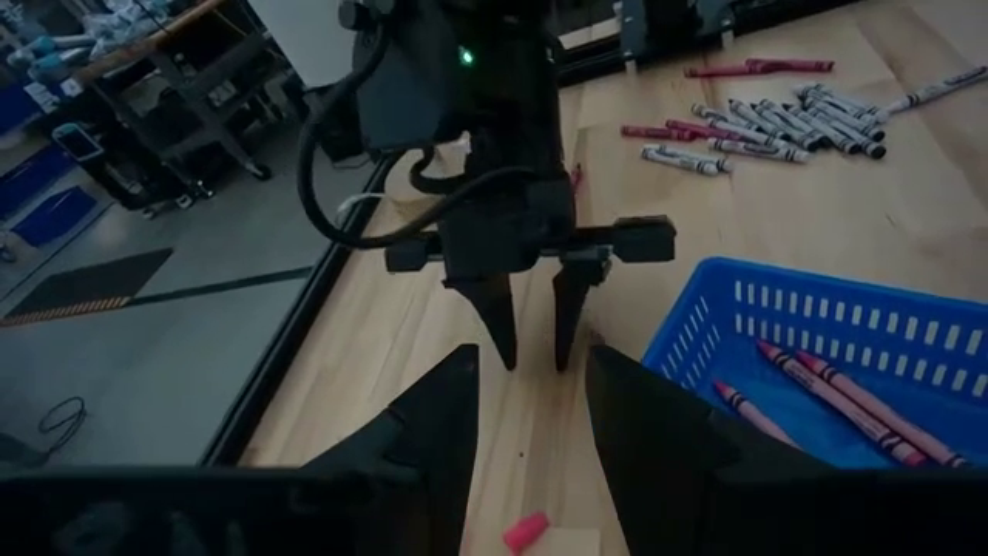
(1) What's the z-distance of the pink crayon near (x=934, y=448) from the camera, in centimeters? Leave out the unit.
Solution: 21.8
(2) Give the horizontal offset in the image from the fingertips to the blue tray near (x=903, y=339). Answer in centimeters. Leave out the unit. Positive means right.
Solution: 18.1
(3) Up or down, and how much, to bring the fingers in line with the pink crayon near (x=934, y=448) in the wrist camera picture, in centimeters? Leave out the unit. Use signs: + is down.
Solution: 8.8
(4) How much does the wrist need to advance for the fingertips to be even with the blue tray near (x=903, y=339), in centimeters? Leave out the unit.
Solution: 11.4
(5) Lateral offset direction of the pink crayon near (x=934, y=448) relative to the TCP: left or right?
Solution: right
